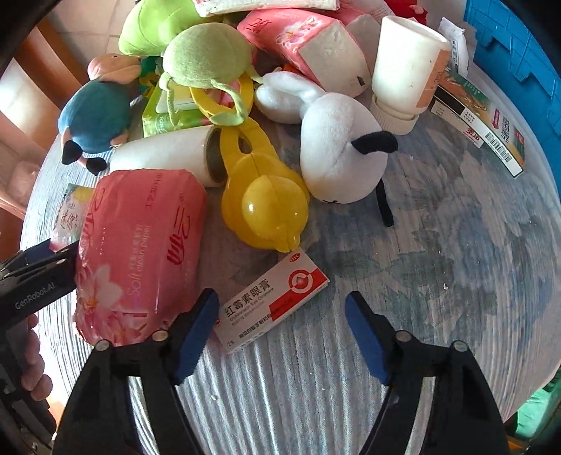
Q1. From this photo, how wide is the ointment box? Answer in centimetres.
A1. ~2.7 cm

Q2. How far is the ointment box from where the picture was taken? Answer in centimetres.
A2. ~11.5 cm

